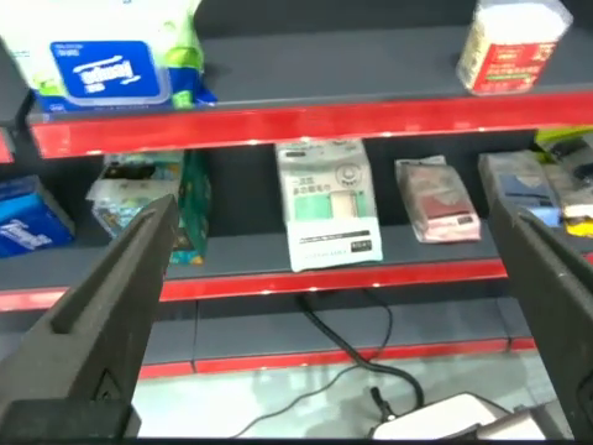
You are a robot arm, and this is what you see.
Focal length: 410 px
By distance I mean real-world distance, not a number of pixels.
point-to-point distance the point at [357, 225]–the point at [407, 52]:
338 mm
the point at [179, 84] depth estimate:
427 mm
sensor-to-point at [407, 52] distance:
504 mm
distance camera to the point at [457, 350]:
1070 mm
further back: the point at [471, 84] or the point at [357, 225]:
The point at [357, 225]
